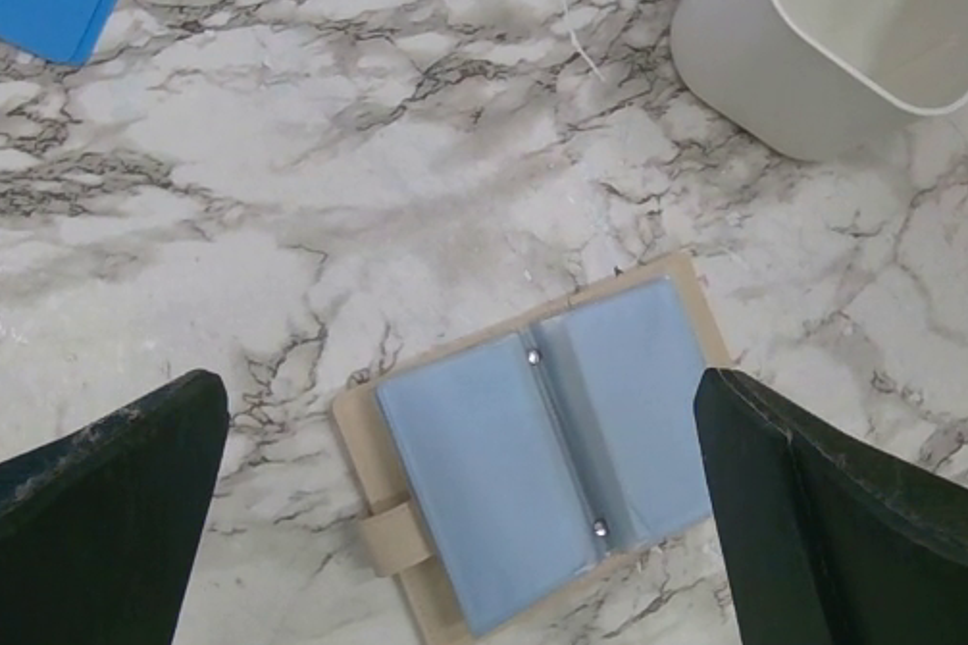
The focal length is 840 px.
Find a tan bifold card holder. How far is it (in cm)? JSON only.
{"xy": [518, 438], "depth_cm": 31.1}
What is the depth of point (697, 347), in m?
0.34
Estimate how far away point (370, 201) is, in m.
0.32
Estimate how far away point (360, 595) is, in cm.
29.9
